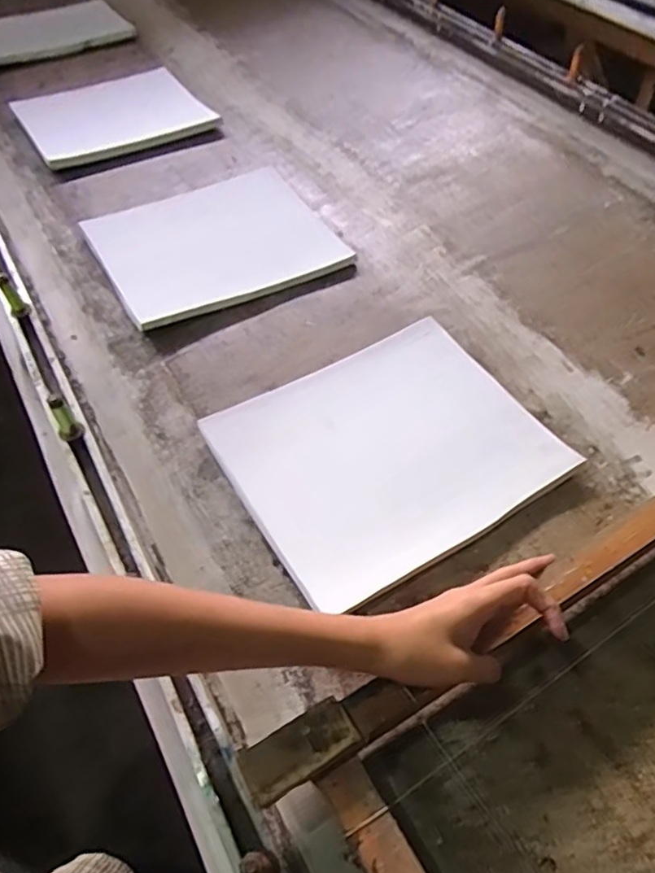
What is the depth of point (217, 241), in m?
0.73
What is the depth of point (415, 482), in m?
0.55
